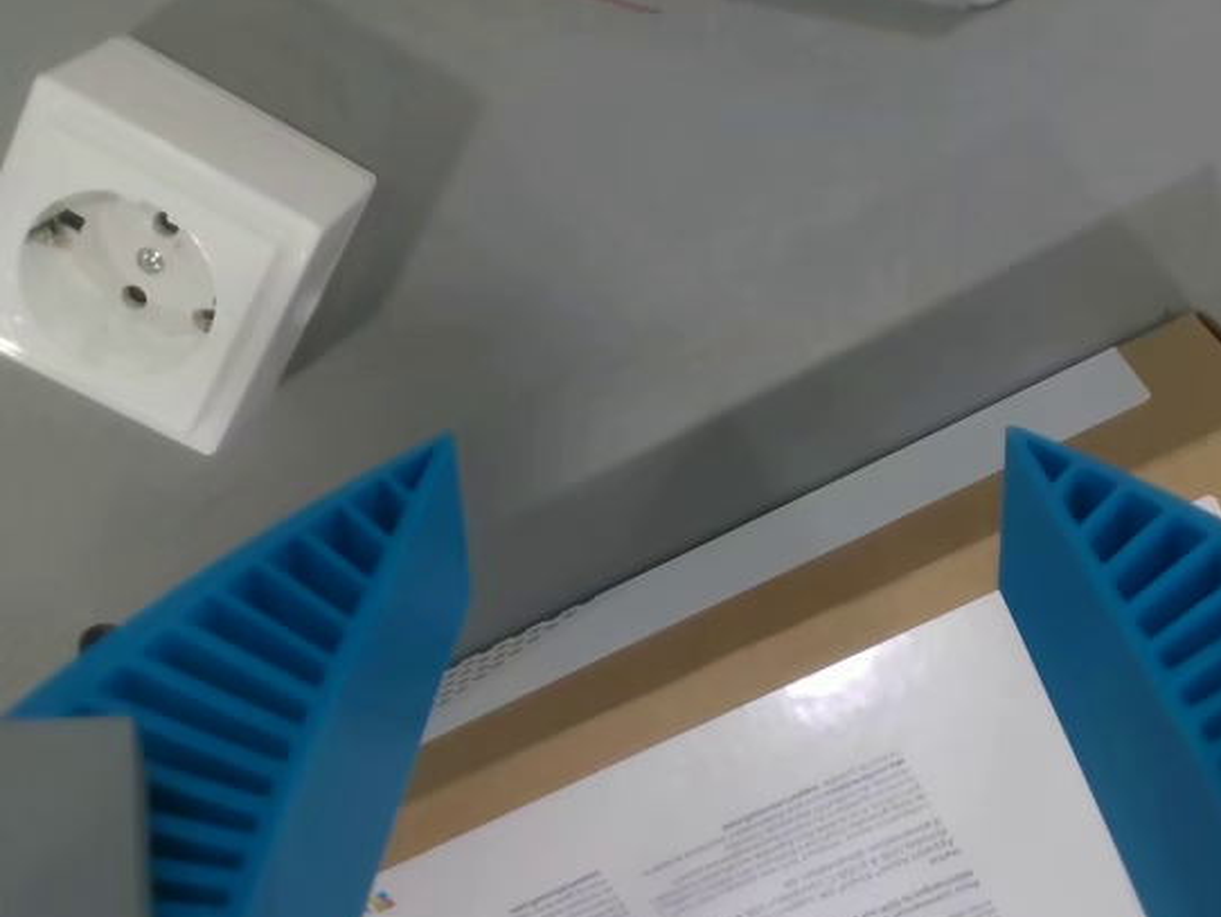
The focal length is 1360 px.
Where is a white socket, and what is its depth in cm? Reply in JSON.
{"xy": [176, 226], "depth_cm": 28.0}
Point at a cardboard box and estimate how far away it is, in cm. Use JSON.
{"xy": [1208, 433], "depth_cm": 29.0}
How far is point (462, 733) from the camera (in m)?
0.34
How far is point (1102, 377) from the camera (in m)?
0.33
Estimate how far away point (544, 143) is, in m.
0.32
